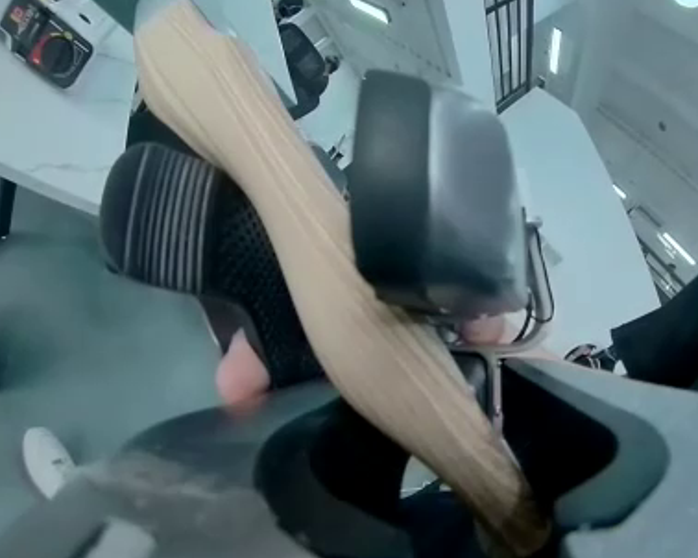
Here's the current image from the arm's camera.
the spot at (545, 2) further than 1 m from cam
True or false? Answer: True
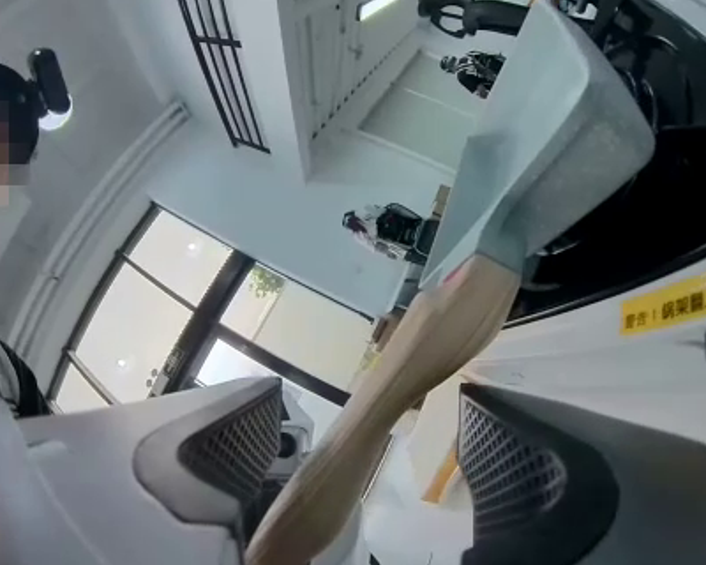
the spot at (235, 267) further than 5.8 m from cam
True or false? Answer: False
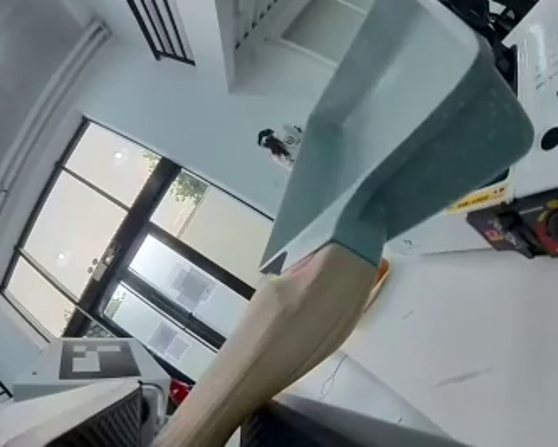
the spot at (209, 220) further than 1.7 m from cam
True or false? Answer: True
